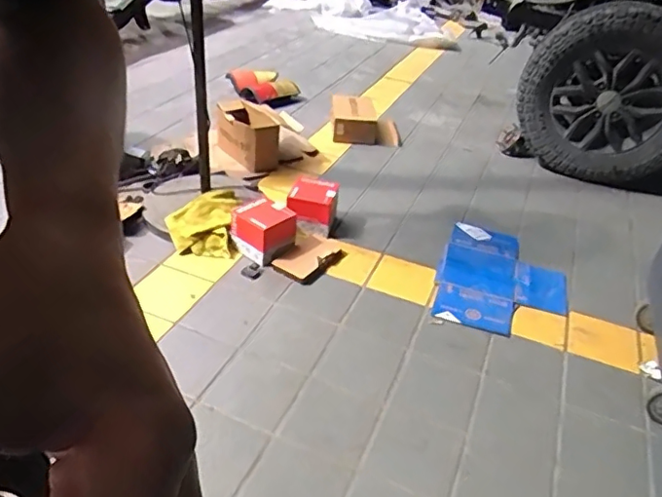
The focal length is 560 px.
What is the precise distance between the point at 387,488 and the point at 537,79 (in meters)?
1.820

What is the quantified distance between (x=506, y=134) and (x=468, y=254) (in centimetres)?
100.0

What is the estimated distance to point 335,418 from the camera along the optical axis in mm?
1183

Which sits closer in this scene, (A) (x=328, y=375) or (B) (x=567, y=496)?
(B) (x=567, y=496)

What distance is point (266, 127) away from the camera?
7.433 feet

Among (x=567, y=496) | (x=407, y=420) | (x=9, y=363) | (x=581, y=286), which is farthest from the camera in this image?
(x=581, y=286)

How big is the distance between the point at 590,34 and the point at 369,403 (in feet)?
5.743

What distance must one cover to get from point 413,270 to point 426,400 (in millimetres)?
506

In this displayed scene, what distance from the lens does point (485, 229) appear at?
2.008 meters

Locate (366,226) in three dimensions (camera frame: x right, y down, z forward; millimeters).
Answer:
(127, -78, 1985)

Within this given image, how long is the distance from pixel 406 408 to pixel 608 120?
4.857ft

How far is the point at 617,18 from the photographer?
203.6 centimetres

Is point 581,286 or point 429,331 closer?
point 429,331

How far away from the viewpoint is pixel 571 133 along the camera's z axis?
2289mm

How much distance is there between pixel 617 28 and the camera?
6.779ft

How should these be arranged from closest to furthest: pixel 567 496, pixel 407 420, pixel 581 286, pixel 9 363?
pixel 9 363, pixel 567 496, pixel 407 420, pixel 581 286

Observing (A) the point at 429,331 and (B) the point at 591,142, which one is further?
(B) the point at 591,142

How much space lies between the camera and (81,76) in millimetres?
282

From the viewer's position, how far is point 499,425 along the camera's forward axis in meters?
1.337

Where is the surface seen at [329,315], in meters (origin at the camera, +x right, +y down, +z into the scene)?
(-0.004, 0.195, 1.623)

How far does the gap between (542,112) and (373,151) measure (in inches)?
29.06

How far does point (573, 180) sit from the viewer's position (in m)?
2.274

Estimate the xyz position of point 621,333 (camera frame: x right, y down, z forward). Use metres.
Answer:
(0.825, 0.242, 1.577)
